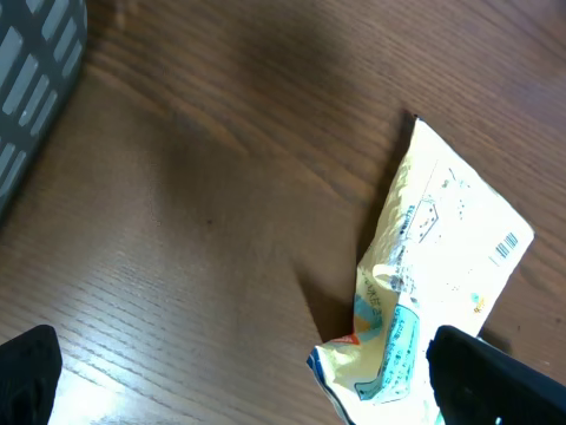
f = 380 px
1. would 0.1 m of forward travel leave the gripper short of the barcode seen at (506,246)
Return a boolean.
True
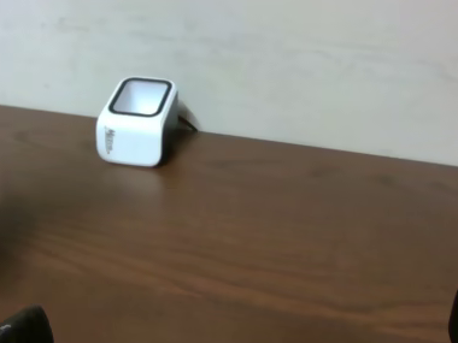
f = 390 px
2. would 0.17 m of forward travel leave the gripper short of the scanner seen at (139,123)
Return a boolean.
True
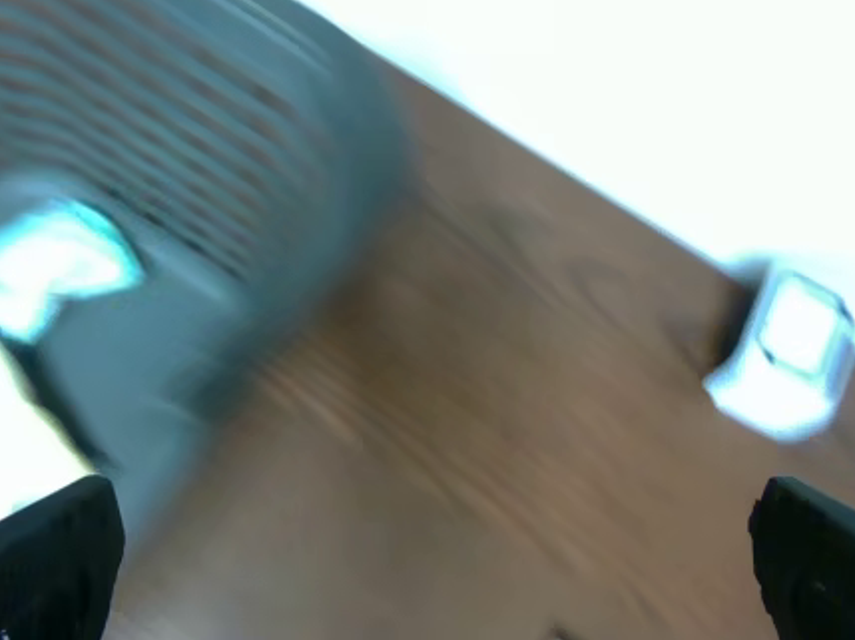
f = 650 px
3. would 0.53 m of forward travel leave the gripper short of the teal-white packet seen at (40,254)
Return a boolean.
False
